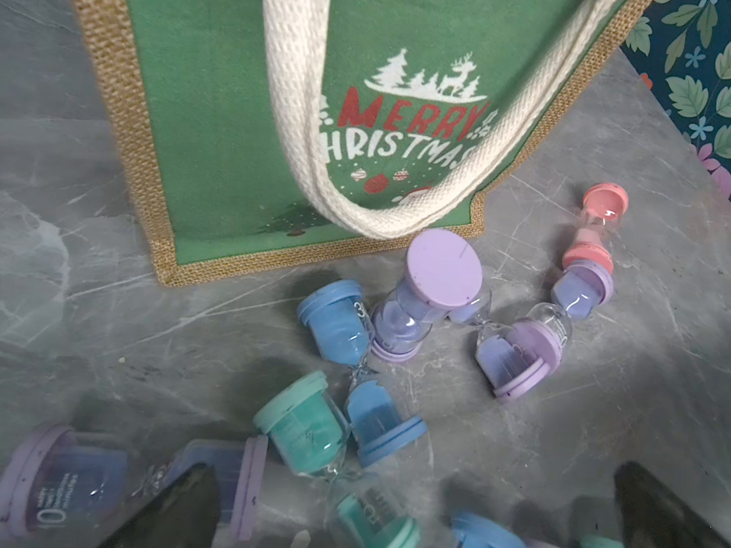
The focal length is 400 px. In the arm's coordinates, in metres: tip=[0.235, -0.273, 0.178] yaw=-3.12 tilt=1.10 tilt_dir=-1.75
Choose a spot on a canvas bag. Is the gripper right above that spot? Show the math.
Canvas bag: at (420, 18)
Spot straight below the gripper: (316, 518)
Gap right in the image: about -0.010 m (measured in the arm's xy plane; from this camera angle, the point appears right of the landing spot)
Gap up in the image: about 0.141 m
Image right, in the arm's axes = (cos(yaw), sin(yaw)) = (cos(-3.12), sin(-3.12)) = (-1.000, -0.022)
Image up, in the arm's axes = (-sin(yaw), cos(yaw)) = (0.022, -1.000)
Move = gap right * image right + gap up * image up = -0.010 * (-1.000, -0.022) + 0.141 * (0.022, -1.000) = (0.013, -0.141) m
Goal = tip + move = (0.235, -0.273) + (0.013, -0.141) = (0.248, -0.414) m
Distance to move = sqrt(0.013^2 + (-0.141)^2) = 0.142 m
Lined up (within 0.02 m)? 0.142 >= 0.02, so no
